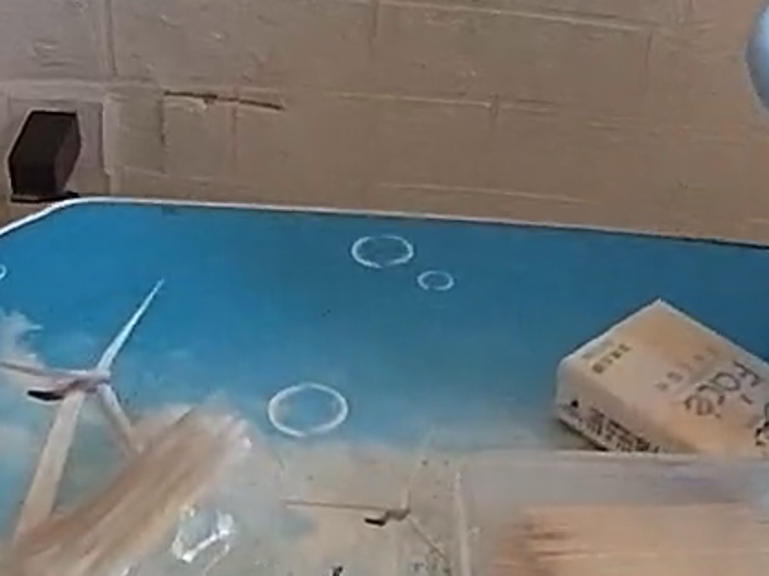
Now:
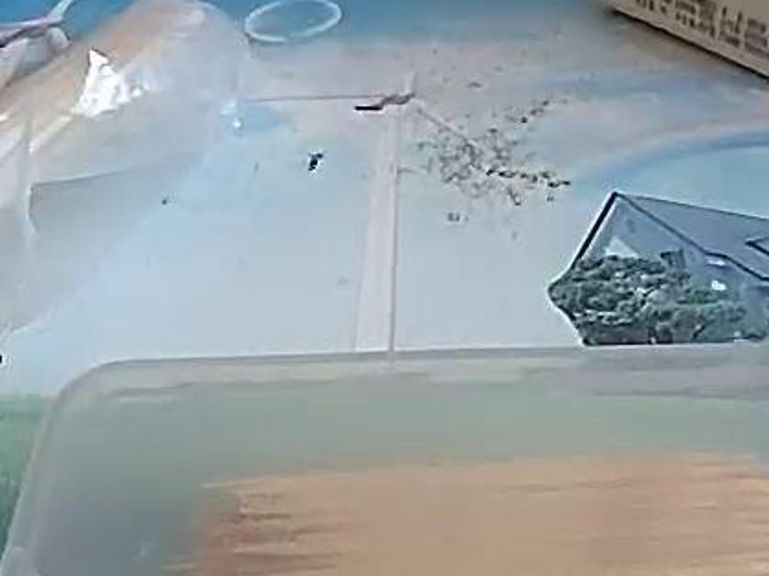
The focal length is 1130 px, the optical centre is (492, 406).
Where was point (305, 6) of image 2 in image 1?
[317, 395]
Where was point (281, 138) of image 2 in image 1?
[308, 547]
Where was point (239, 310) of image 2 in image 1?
out of view
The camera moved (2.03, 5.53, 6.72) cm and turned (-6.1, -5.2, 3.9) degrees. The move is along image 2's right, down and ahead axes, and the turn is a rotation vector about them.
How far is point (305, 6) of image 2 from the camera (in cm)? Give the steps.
Match in image 1: (317, 395)
Lens distortion: too large to triangulate
Depth by eye ~ 23.7 cm
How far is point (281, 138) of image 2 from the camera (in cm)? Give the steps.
Match in image 1: (308, 547)
Lens distortion: too large to triangulate
Depth by eye ~ 19.8 cm
